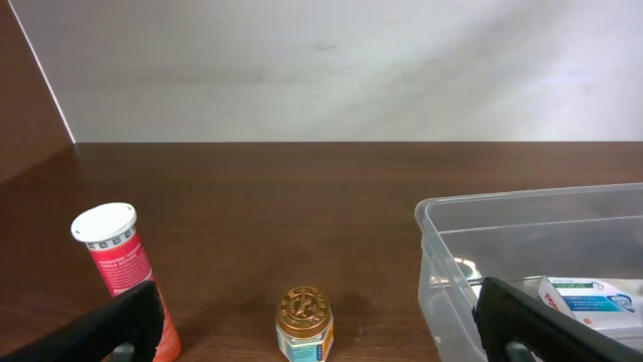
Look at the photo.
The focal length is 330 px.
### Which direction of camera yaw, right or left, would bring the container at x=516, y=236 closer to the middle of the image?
right

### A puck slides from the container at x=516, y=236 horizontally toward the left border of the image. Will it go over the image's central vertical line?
yes

